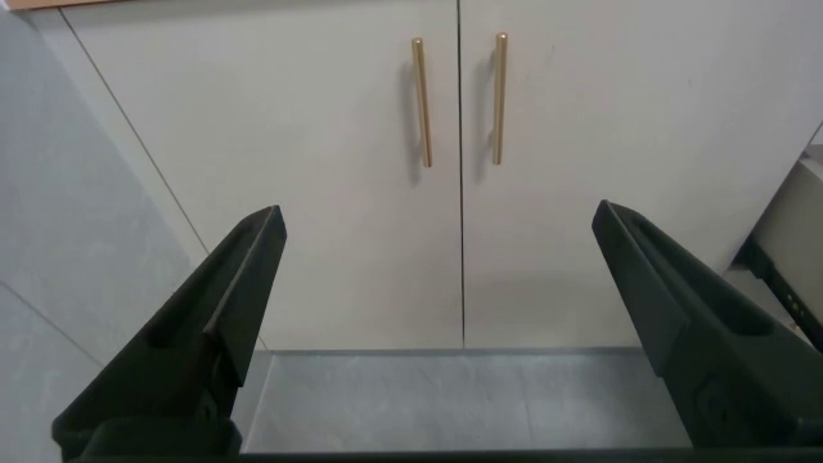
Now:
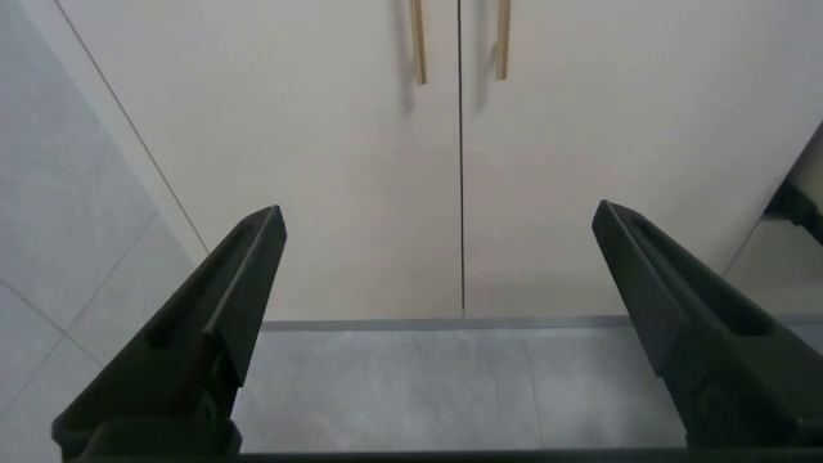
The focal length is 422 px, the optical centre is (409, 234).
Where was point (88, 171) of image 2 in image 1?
[132, 233]
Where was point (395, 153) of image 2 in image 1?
[403, 214]
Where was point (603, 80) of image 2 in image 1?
[586, 159]
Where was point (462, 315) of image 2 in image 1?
[462, 346]
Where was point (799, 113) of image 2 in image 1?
[757, 185]
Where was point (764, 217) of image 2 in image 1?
[732, 267]
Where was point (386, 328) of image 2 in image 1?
[391, 354]
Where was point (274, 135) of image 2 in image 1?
[296, 200]
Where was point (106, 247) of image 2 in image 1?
[146, 297]
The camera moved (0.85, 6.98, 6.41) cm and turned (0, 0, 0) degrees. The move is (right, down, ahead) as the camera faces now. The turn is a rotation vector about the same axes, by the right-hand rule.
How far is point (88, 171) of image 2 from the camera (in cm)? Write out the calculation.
Same point in image 1: (132, 233)
Lens distortion: small
Without the rotation = (132, 233) rotated by (0, 0, 0) degrees = (132, 233)
Shift in y = 233 − 171 = 62 px
Pixels from centre = 233 − 234 = -1 px
Depth = (focal length × move down − pixels from centre × move ahead) / shift = (422 × 6.98 − (-1) × 6.41) / 62 = (2945.56 − (-6.41)) / 62 = 2951.97 / 62 = 47.6 cm
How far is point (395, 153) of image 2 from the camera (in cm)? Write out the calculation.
Same point in image 1: (403, 214)
Lens distortion: small
Without the rotation = (403, 214) rotated by (0, 0, 0) degrees = (403, 214)
Shift in y = 214 − 153 = 61 px
Pixels from centre = 214 − 234 = -20 px
Depth = (focal length × move down − pixels from centre × move ahead) / shift = (422 × 6.98 − (-20) × 6.41) / 61 = (2945.56 − (-128.2)) / 61 = 3073.76 / 61 = 50.4 cm
